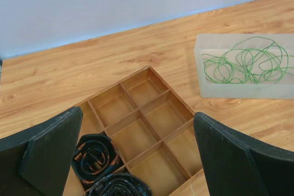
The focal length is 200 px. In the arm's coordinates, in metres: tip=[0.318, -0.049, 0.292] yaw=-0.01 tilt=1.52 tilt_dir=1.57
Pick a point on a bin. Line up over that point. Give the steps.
Bin: at (255, 90)
Spot straight below the gripper: (148, 187)
Error right in the image ≈ 0.247 m
Error up in the image ≈ 0.196 m
Image right, in the arm's axes = (cos(yaw), sin(yaw)) = (cos(-0.01), sin(-0.01)) = (1.000, -0.010)
Image up, in the arm's axes = (-sin(yaw), cos(yaw)) = (0.010, 1.000)
Move = error right × image right + error up × image up = 0.247 × (1.000, -0.010) + 0.196 × (0.010, 1.000) = (0.249, 0.194) m
Goal = tip + move = (0.318, -0.049) + (0.249, 0.194) = (0.567, 0.145) m
Length of the move = √(0.249² + 0.194²) = 0.316 m
Already lined up (within 0.02 m)? 0.316 ≥ 0.02, so no
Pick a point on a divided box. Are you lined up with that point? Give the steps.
Divided box: at (141, 114)
Spot straight below the gripper: (148, 187)
Error right in the image ≈ -0.013 m
Error up in the image ≈ 0.142 m
Image right, in the arm's axes = (cos(yaw), sin(yaw)) = (cos(-0.01), sin(-0.01)) = (1.000, -0.010)
Image up, in the arm's axes = (-sin(yaw), cos(yaw)) = (0.010, 1.000)
Move = error right × image right + error up × image up = -0.013 × (1.000, -0.010) + 0.142 × (0.010, 1.000) = (-0.012, 0.142) m
Goal = tip + move = (0.318, -0.049) + (-0.012, 0.142) = (0.306, 0.093) m
Length of the move = √((-0.012)² + 0.142²) = 0.143 m
Lined up (within 0.02 m)? 0.143 ≥ 0.02, so no
